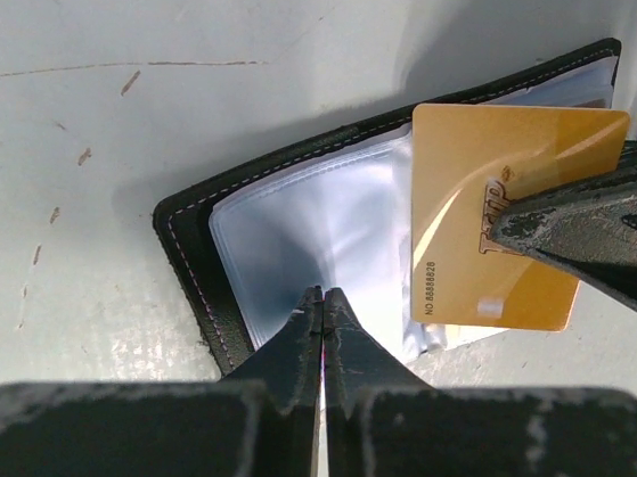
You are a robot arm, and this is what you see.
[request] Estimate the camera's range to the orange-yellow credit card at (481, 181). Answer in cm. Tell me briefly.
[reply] That's 14.3 centimeters.
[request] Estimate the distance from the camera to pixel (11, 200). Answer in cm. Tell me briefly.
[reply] About 10.7 centimeters.
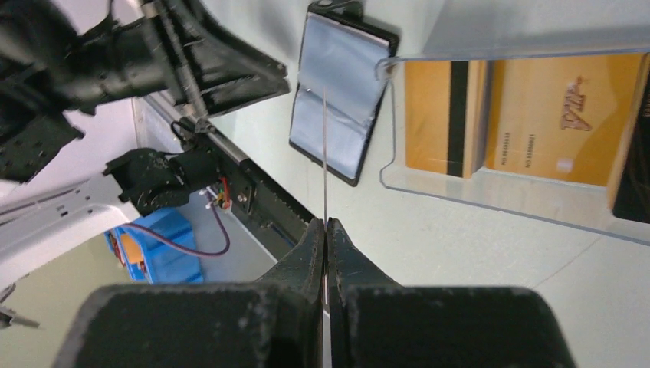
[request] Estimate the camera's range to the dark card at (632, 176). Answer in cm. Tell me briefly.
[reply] That's 16.8 centimeters.
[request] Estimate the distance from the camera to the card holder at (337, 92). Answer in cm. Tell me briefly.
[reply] About 32.1 centimeters.
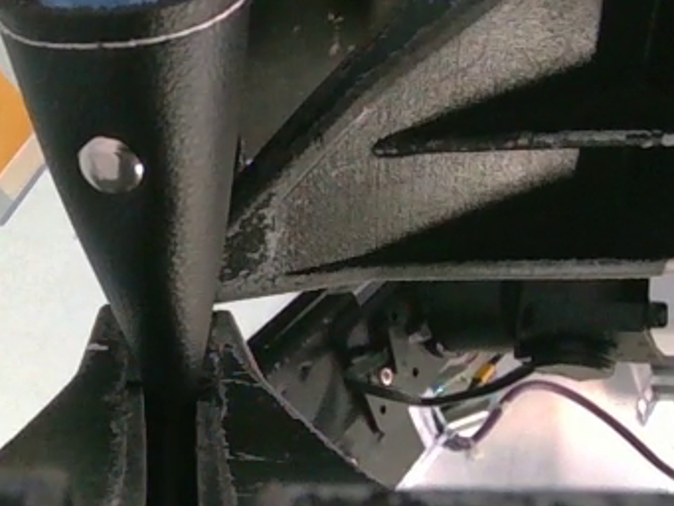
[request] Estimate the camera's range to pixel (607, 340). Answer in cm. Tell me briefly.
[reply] That's 47.1 centimeters.
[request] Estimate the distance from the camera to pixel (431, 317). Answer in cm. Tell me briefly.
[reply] About 54.7 centimeters.
